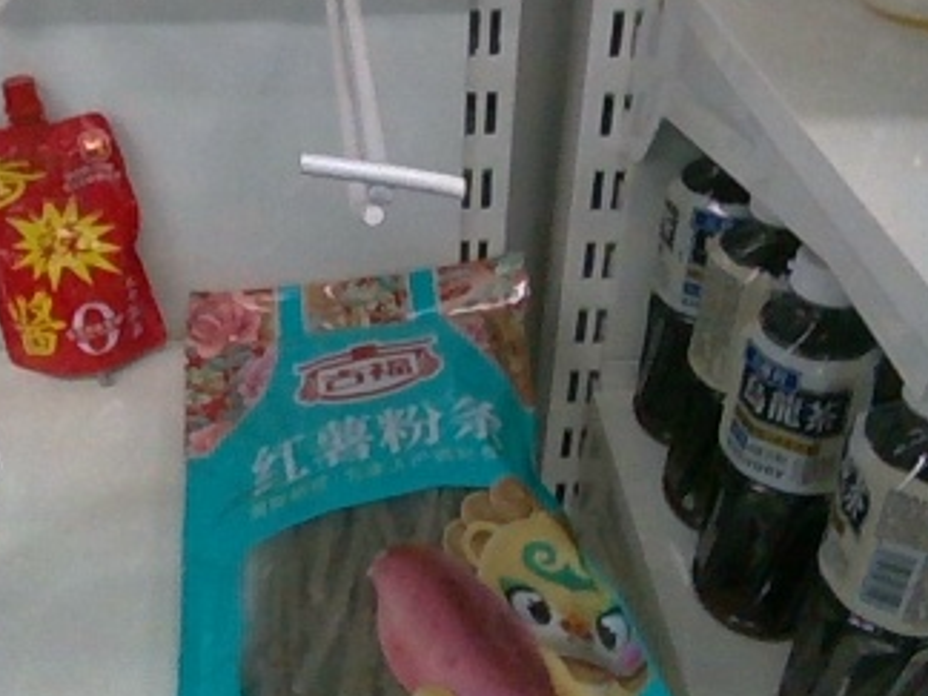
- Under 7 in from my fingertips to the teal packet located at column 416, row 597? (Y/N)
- N
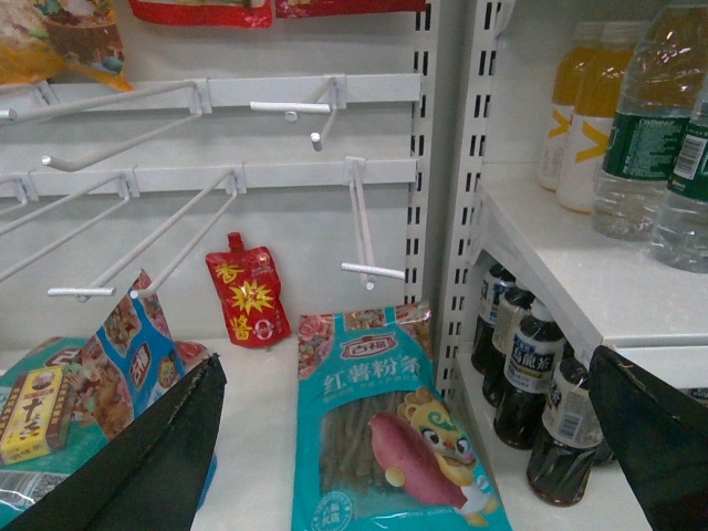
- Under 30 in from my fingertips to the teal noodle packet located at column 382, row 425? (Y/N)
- Y
